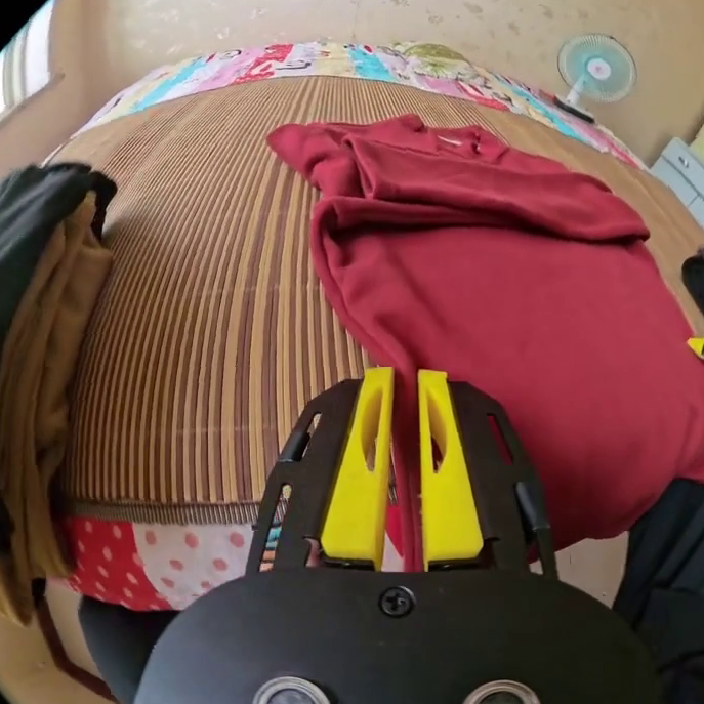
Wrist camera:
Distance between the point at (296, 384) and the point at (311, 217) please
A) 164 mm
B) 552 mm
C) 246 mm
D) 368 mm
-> A
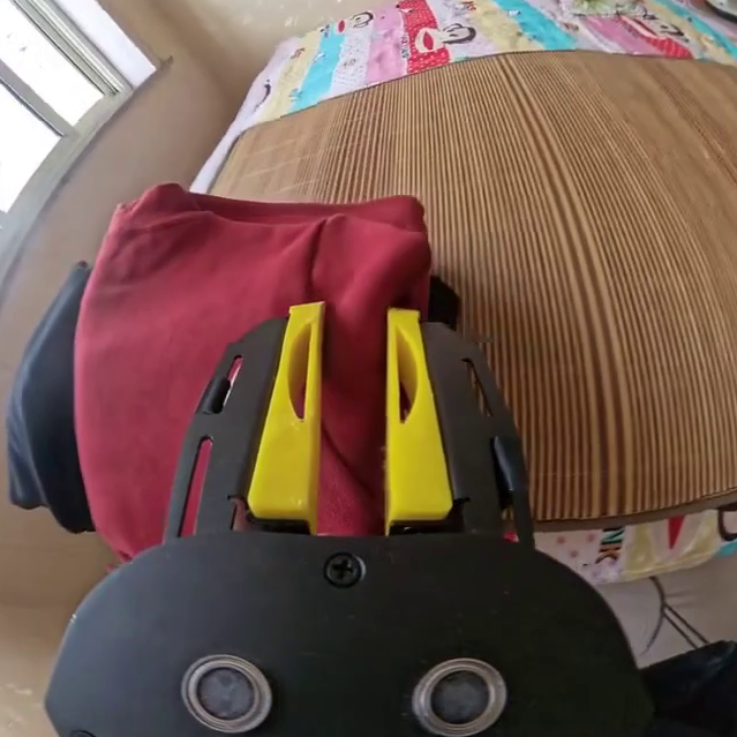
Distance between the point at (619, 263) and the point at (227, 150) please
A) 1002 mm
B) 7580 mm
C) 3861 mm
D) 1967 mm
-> A
